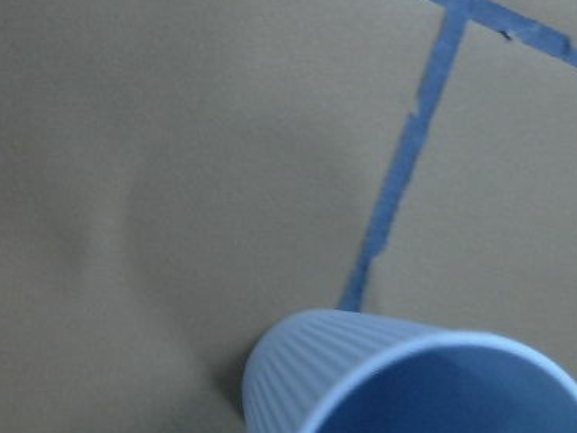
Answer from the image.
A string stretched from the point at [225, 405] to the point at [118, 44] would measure 131 mm.
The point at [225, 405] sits 259 mm from the camera.
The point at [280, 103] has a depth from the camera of 258 mm.
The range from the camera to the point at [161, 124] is 248 mm.
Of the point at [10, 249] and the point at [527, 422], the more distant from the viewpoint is the point at [10, 249].
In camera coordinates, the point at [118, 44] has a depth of 243 mm.
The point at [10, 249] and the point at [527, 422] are 166 mm apart.
